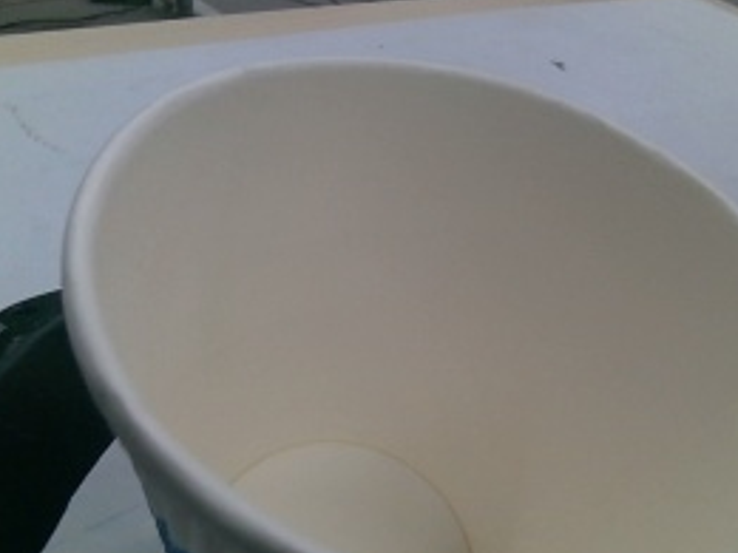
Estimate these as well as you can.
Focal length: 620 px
less depth (the surface at <668, 389> vs the surface at <461, 392>) = the surface at <668, 389>
less depth (the surface at <4, 1> vs the cup at <458, 313>) = the cup at <458, 313>
less depth (the surface at <481, 248> vs the surface at <18, 123>) = the surface at <481, 248>
less depth (the surface at <418, 401> vs the surface at <554, 231>) = the surface at <554, 231>
